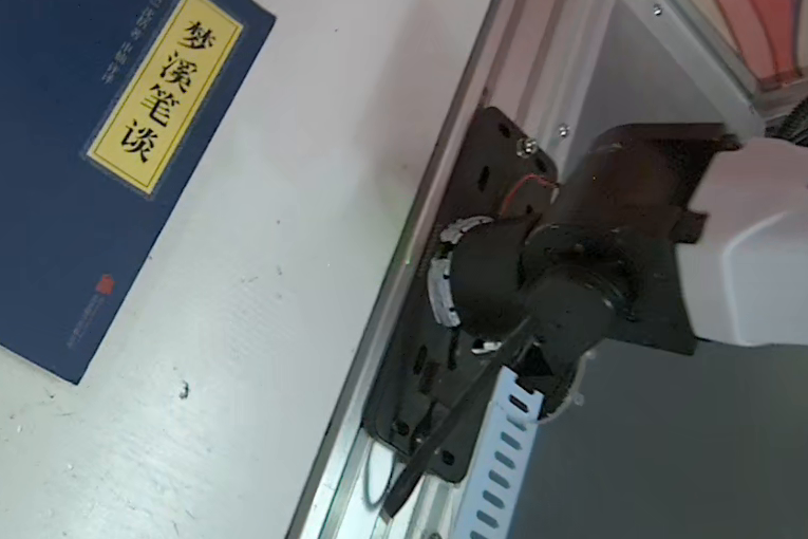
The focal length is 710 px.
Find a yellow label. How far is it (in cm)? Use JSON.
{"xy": [138, 138], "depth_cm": 31.7}
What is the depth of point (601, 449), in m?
0.452
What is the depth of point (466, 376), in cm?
38.6
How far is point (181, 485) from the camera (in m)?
0.314
